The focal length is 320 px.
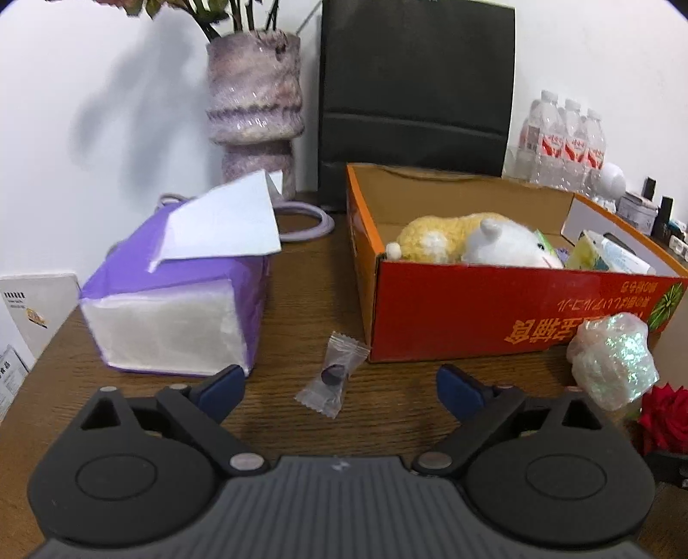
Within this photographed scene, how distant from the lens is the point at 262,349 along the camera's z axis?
0.195m

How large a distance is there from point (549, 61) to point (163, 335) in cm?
68.3

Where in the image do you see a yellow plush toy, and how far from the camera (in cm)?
(434,234), 22.8 cm

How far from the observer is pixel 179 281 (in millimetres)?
138

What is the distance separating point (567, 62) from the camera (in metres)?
0.373

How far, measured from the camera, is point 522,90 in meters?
0.419

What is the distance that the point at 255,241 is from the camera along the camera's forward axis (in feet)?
0.515

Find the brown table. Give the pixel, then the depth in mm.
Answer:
[293, 279], 264 mm

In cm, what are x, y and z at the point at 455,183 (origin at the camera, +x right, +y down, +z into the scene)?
(13.1, -12.3, 34.4)

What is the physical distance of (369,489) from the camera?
2.01 inches

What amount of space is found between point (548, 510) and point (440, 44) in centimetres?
44.5

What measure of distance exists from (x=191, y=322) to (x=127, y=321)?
0.038 meters

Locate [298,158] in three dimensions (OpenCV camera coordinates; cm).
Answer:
(-6.8, -20.2, 46.4)

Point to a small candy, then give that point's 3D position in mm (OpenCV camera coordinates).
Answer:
[333, 373], at (-5, 46, 170)

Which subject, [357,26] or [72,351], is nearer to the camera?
[72,351]

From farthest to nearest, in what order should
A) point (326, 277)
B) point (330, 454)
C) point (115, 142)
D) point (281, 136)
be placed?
point (115, 142)
point (281, 136)
point (326, 277)
point (330, 454)

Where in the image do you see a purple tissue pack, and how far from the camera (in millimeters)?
(181, 301), 139 millimeters

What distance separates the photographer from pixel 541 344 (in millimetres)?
186

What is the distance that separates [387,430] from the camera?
149 mm

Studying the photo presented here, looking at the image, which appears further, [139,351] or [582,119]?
[582,119]

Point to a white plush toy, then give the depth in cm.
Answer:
(511, 247), 15.6 cm

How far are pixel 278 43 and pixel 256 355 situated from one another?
345 millimetres
